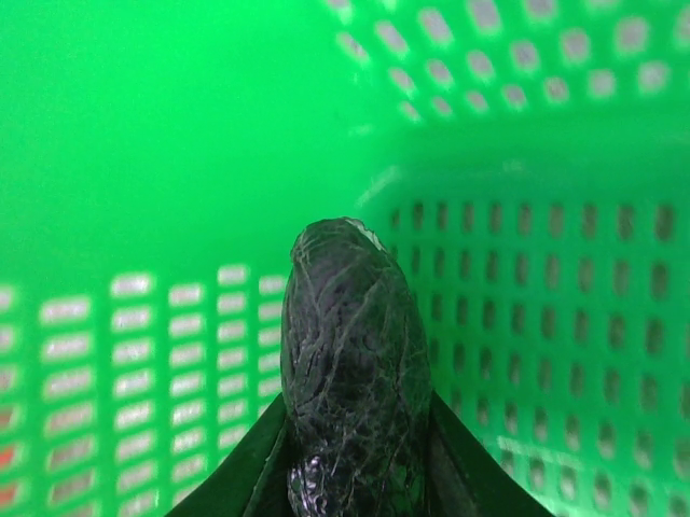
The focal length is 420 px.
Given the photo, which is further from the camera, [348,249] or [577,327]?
[577,327]

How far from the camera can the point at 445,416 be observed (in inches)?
2.94

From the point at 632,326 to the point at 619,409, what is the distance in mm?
19

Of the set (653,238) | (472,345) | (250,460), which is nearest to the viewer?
(250,460)

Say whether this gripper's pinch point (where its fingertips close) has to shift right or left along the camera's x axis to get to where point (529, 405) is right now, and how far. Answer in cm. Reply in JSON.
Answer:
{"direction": "right", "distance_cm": 4.1}

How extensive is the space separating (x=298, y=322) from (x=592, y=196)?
68 mm

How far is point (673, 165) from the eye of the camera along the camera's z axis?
3.23 inches

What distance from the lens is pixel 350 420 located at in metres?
0.066

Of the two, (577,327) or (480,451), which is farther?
(577,327)

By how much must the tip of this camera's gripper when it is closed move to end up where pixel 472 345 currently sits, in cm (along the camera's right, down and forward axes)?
(2.9, -1.3, 1.1)

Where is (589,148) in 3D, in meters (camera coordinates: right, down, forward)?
(0.051, -0.024, 0.089)

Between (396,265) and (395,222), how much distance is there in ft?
0.125

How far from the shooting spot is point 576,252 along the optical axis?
92 mm

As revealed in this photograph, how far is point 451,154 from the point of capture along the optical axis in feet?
0.345

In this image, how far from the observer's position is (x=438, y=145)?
0.348ft

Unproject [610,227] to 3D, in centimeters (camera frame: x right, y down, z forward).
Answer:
(5.5, -0.7, 8.8)

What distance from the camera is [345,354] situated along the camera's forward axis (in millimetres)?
67

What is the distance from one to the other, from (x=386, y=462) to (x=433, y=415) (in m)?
0.013

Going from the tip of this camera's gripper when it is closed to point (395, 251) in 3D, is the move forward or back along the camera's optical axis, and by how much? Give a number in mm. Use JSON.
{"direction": "forward", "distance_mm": 21}

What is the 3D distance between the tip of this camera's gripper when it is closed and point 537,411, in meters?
0.043

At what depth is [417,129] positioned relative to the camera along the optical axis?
0.105 meters

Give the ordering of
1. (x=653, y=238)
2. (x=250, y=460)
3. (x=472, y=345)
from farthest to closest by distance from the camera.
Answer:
(x=472, y=345), (x=653, y=238), (x=250, y=460)

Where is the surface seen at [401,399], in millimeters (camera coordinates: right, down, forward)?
(9, 23, 69)

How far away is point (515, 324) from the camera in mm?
100

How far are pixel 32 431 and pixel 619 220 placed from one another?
122 millimetres

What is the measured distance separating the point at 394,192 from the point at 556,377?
6.1cm
